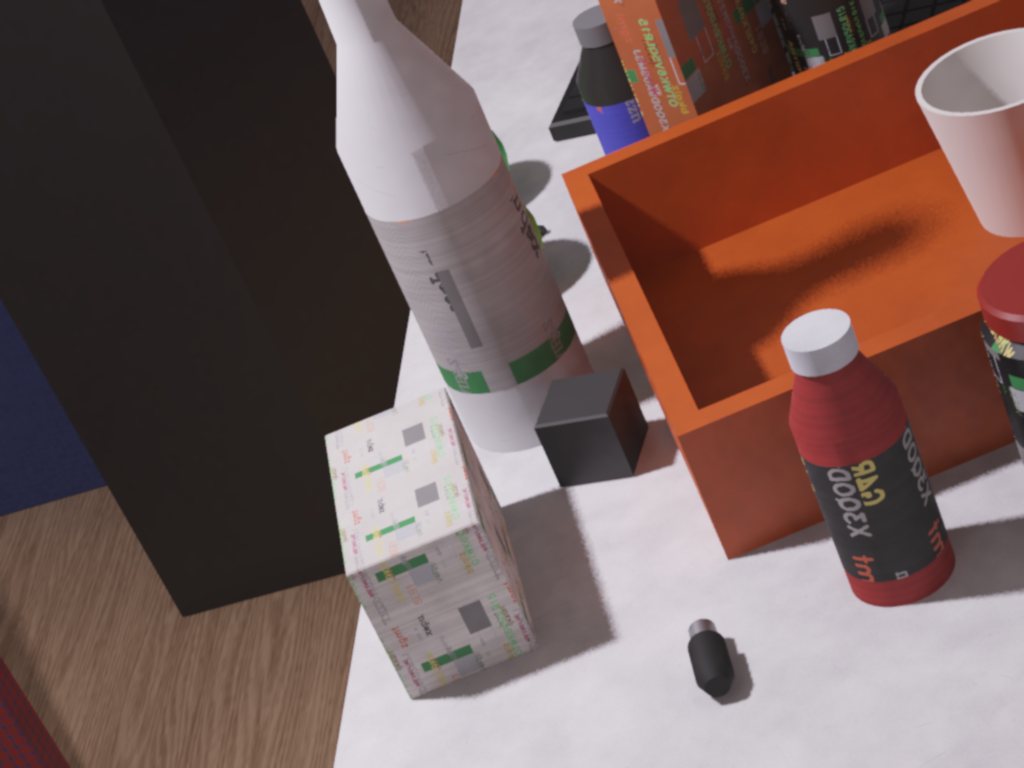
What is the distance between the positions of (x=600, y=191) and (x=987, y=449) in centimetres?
31.4

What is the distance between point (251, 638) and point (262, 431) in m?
0.267

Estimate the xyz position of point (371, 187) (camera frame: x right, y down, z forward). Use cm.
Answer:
(-7.0, -9.8, 117.3)

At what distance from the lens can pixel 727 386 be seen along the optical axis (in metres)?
1.222

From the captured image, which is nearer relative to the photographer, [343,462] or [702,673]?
[702,673]

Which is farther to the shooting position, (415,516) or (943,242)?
(943,242)

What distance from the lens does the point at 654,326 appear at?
1.154 meters

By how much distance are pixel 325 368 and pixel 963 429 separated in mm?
1851

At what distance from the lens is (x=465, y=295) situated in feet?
3.927

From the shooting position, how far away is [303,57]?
3.165 meters

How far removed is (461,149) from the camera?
1.164 meters

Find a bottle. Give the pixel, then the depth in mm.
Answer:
[864, 465], 993 mm

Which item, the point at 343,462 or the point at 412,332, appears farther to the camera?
the point at 412,332

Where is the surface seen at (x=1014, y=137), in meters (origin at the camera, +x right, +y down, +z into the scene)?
(0.255, -0.125, 1.190)

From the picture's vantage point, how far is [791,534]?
110.4 centimetres

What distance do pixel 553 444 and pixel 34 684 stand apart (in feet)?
6.307

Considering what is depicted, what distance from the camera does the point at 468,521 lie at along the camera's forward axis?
1066mm

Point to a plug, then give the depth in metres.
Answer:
(710, 658), 1.024 metres

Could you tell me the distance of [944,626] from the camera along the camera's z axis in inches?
39.83
